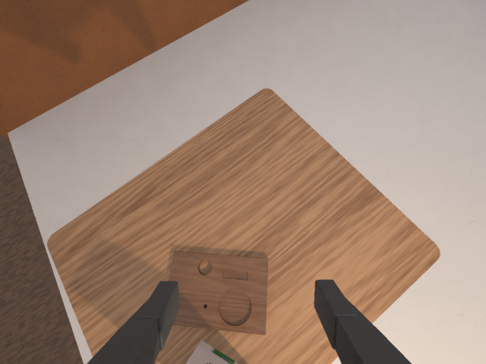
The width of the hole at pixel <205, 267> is 2.4 centimeters.
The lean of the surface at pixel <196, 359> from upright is 0 degrees.
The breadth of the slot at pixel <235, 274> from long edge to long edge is 1.3 centimeters.
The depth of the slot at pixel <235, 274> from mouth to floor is 0.3 centimeters.
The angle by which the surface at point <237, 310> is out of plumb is 90 degrees.
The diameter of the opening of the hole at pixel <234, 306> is 5.2 centimeters.
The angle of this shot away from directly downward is 19 degrees.
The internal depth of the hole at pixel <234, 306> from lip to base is 0.6 centimeters.
